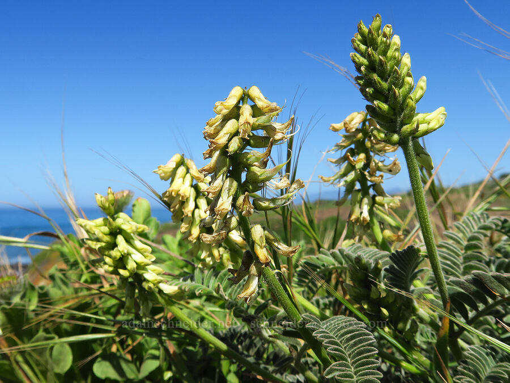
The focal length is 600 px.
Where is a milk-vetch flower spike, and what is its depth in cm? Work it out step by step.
Pixel: (390, 85)
Endpoints: (362, 22), (413, 137)
Size in pixels = √((413 − 362)² + (137 − 22)²) = 126 px
True size ≈ 3.6 cm
Distance = focal length × true size ÷ size in pixels = 600 × 3.6 ÷ 126 = 17.1 cm
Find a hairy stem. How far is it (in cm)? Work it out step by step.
Pixel: (424, 217)
Endpoints: (405, 139), (446, 306)
Size in pixels = √((446 − 405)² + (306 − 139)²) = 172 px
True size ≈ 5.0 cm
Distance = focal length × true size ÷ size in pixels = 600 × 5.0 ÷ 172 = 17.4 cm
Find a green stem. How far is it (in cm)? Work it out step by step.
Pixel: (276, 282)
Endpoints: (234, 158), (324, 364)
Size in pixels = √((324 − 234)² + (364 − 158)²) = 225 px
True size ≈ 6.5 cm
Distance = focal length × true size ÷ size in pixels = 600 × 6.5 ÷ 225 = 17.3 cm
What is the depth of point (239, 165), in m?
0.175
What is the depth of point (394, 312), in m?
0.208
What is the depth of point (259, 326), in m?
0.213
